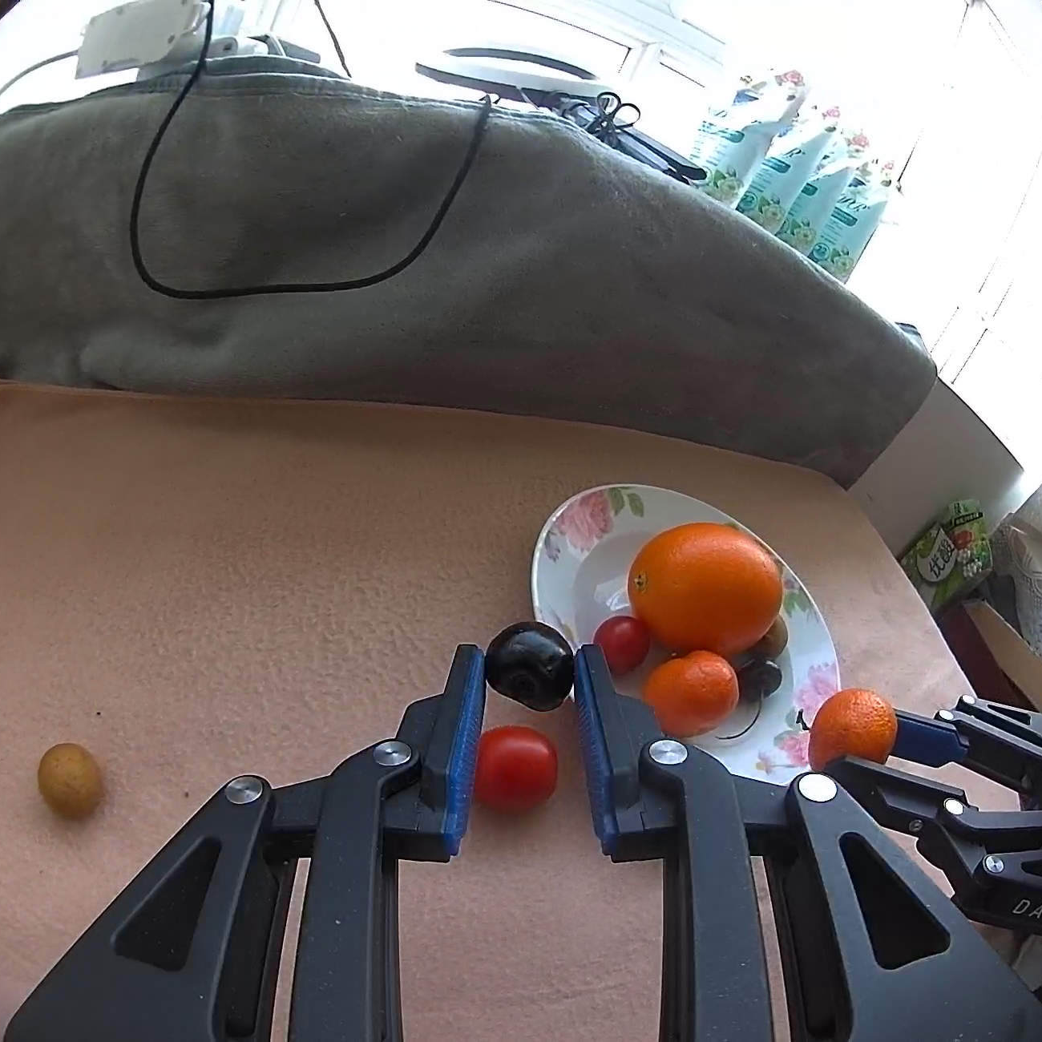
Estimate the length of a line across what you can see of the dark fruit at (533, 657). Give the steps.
Physical size ≈ 2.1 cm
Edges: (513, 700), (549, 627)
Apparent size = √((549 - 513)² + (700 - 627)²) = 81 px
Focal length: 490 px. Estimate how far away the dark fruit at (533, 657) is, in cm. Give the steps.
Distance = focal length × physical size / apparent size = 490 × 2.1 / 81 = 12.7 cm
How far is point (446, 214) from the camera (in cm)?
20.3
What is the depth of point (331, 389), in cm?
24.8
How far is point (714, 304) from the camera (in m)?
0.272
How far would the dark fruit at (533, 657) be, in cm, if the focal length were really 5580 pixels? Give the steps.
Distance = focal length × physical size / apparent size = 5580 × 2.1 / 81 = 144.7 cm
